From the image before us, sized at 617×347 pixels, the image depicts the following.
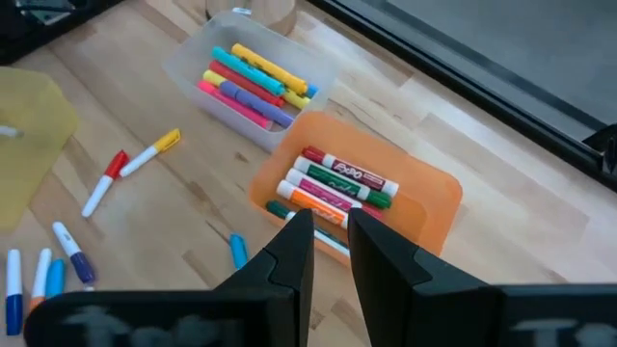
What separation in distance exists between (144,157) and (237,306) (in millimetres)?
403

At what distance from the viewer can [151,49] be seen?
477 millimetres

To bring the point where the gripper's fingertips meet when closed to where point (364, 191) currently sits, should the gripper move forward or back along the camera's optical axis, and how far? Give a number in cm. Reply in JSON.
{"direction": "forward", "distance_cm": 25.0}

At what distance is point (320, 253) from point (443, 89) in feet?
0.961

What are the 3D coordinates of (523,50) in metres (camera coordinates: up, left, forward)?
(0.654, -1.179, 1.684)

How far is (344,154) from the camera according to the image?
378 millimetres

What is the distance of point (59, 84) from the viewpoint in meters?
0.447

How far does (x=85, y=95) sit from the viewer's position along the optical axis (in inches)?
17.28

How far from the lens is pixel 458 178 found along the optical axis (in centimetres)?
38.7

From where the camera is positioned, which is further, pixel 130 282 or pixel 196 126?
pixel 196 126

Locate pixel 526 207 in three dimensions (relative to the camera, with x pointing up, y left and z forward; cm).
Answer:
(-4.4, -26.2, 37.0)

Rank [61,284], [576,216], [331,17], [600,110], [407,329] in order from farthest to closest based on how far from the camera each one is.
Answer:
[600,110] → [331,17] → [576,216] → [61,284] → [407,329]

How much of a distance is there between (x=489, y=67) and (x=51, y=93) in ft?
6.031

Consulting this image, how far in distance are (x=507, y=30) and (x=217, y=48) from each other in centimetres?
192.7

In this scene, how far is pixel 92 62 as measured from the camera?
1.530 ft

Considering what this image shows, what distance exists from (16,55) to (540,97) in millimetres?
1926

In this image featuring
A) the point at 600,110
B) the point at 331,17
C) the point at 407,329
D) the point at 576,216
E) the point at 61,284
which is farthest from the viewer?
the point at 600,110

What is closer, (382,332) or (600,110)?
(382,332)

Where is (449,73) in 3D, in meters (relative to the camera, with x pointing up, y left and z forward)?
(0.136, -0.199, 0.434)

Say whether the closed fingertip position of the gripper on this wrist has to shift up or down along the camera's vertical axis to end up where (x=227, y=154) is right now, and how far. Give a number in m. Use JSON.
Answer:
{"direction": "up", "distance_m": 0.039}

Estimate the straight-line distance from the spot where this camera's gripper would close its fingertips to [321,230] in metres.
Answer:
0.239

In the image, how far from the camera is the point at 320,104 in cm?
40.3

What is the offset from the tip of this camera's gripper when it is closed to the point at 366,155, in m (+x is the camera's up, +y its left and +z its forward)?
(0.036, -0.058, 0.252)

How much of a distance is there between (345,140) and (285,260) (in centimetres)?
29.9

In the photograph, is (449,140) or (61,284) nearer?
(61,284)

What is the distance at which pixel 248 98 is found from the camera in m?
0.396

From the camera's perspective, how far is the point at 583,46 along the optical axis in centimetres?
169.2
